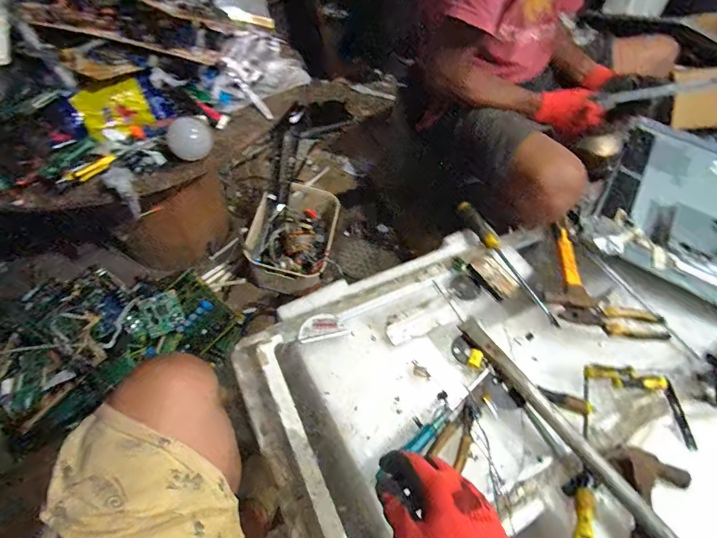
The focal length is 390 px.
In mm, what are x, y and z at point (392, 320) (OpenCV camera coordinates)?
(56, 84, 631)

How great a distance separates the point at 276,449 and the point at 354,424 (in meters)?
0.116

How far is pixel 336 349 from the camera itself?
0.640 m

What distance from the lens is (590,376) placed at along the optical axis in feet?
2.051

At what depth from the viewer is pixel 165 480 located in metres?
0.399

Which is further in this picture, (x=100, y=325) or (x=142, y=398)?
(x=100, y=325)

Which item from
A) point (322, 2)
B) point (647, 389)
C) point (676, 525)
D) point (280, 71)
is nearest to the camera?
point (676, 525)

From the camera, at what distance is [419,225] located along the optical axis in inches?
45.40

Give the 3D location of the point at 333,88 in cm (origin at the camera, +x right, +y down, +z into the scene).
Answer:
(-11.3, -82.7, 177.5)

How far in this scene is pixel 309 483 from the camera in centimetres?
52.4

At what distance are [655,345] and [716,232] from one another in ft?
1.074

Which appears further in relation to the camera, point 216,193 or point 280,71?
point 216,193

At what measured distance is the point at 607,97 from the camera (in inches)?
36.06

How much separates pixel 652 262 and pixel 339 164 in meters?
0.958

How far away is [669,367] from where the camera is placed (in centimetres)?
65.1

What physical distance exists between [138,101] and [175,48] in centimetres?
10.4

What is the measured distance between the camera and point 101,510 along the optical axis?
1.207 ft

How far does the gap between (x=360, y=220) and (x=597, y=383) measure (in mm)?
747

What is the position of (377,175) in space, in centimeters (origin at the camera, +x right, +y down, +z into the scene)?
(6.0, -29.0, 120.8)

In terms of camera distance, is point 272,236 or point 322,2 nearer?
point 272,236

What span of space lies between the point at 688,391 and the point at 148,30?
102.3cm

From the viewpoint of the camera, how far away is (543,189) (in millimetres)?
720

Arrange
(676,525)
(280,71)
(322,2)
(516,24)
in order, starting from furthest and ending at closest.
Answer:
(322,2) > (516,24) > (280,71) > (676,525)
